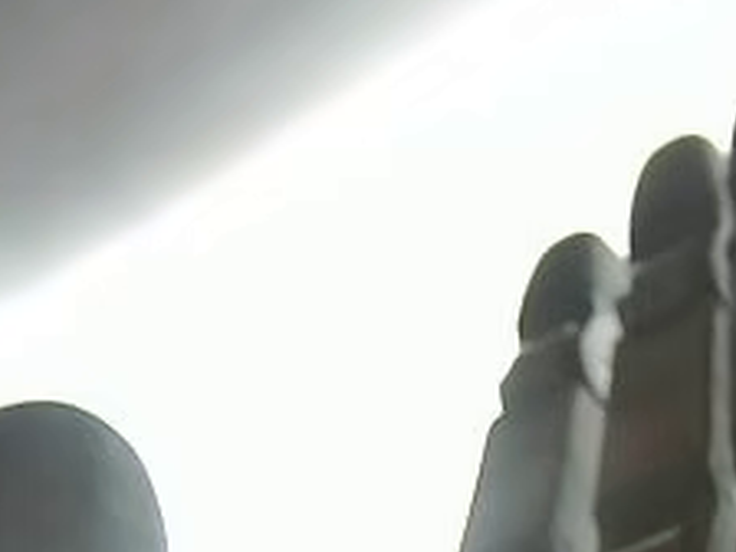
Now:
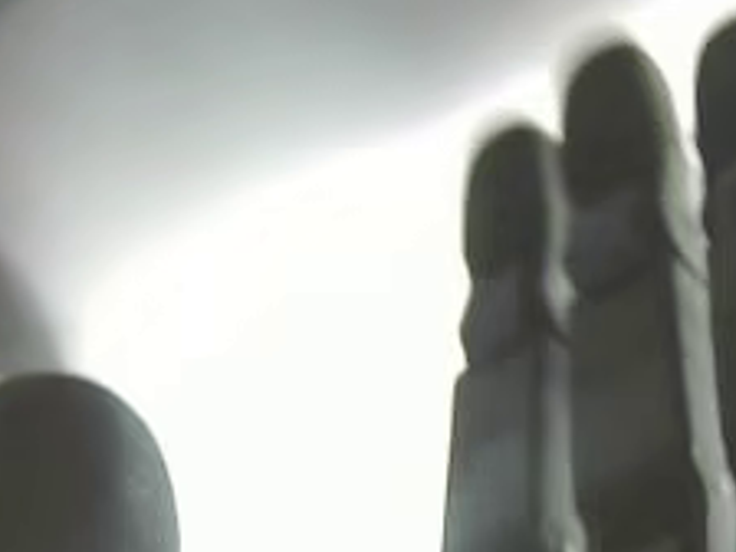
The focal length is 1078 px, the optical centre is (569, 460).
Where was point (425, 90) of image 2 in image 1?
[6, 257]
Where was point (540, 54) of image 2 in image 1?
[120, 220]
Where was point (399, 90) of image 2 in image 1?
out of view
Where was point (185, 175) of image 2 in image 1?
out of view
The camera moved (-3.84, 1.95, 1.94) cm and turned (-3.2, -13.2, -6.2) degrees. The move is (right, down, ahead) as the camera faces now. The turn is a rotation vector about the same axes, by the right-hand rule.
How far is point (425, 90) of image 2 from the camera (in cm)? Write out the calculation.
Match in image 1: (6, 257)
Lens distortion: small
Without the rotation = (6, 257) rotated by (3.2, 13.2, 6.2) degrees = (313, 171)
Disparity in x = 313 − 425 = -112 px
Pixels from centre = 313 − 569 = -256 px
Depth = (focal length × move right − pixels from centre × move ahead) ÷ disparity = (1078 × (-3.84) − (-256) × 1.94) ÷ (-112) = (-4139.52 − (-496.64)) ÷ (-112) = -3642.88 ÷ (-112) = 32.5 cm
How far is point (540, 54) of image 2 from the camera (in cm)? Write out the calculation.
Match in image 1: (120, 220)
Lens distortion: small
Without the rotation = (120, 220) rotated by (3.2, 13.2, 6.2) degrees = (415, 141)
Disparity in x = 415 − 540 = -125 px
Pixels from centre = 415 − 569 = -154 px
Depth = (focal length × move right − pixels from centre × move ahead) ÷ disparity = (1078 × (-3.84) − (-154) × 1.94) ÷ (-125) = (-4139.52 − (-298.76)) ÷ (-125) = -3840.76 ÷ (-125) = 30.7 cm
